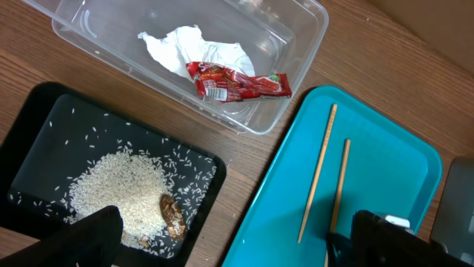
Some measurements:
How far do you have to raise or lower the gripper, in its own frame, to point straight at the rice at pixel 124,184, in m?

Down by 0.145 metres.

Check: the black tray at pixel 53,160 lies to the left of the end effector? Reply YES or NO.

YES.

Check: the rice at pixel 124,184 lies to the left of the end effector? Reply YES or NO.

YES.

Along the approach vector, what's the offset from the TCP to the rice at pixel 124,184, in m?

0.208 metres.

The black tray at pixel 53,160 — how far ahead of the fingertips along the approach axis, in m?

0.209 metres.

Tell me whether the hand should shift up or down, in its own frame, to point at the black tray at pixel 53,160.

Down.

